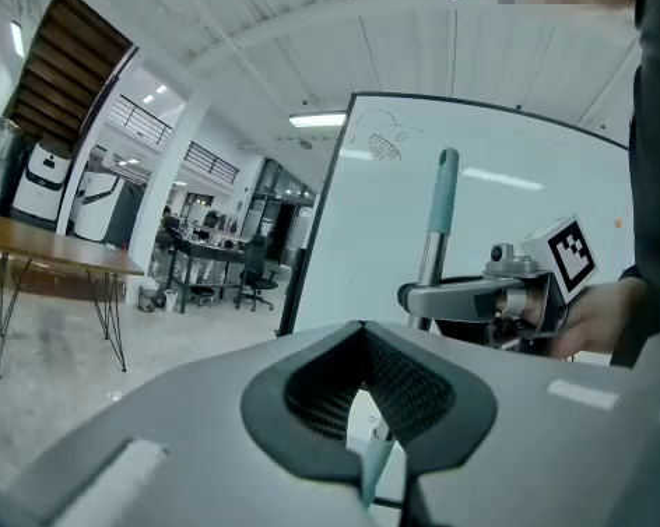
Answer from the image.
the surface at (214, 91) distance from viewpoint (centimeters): 191.8
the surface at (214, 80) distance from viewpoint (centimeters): 184.5
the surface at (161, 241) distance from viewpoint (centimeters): 353.9
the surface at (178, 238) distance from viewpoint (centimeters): 235.5
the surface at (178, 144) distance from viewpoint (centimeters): 187.3
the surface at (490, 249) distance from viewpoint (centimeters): 43.9
